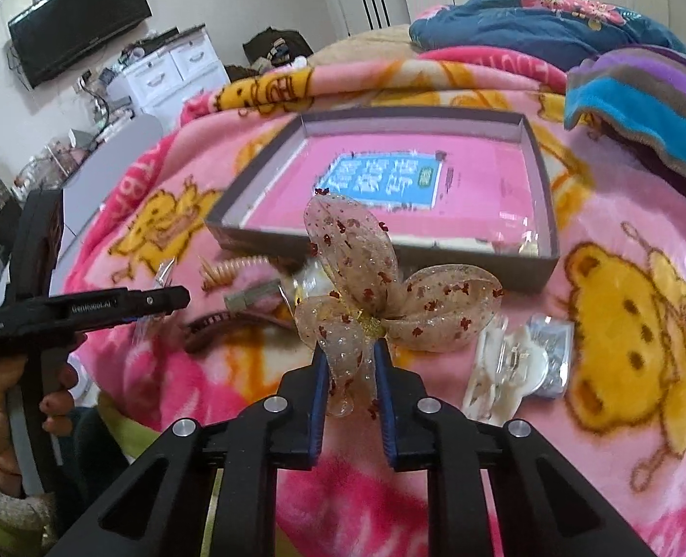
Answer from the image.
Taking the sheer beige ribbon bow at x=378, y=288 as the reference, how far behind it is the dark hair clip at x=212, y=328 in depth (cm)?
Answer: Approximately 7.7 cm.
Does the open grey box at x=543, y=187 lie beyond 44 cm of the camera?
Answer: No.
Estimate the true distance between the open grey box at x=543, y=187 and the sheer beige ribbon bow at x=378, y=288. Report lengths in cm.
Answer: Approximately 18.7 cm.
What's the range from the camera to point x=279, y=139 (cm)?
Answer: Approximately 35.5 cm.
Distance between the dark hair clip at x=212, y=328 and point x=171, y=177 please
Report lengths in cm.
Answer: Approximately 38.7 cm.
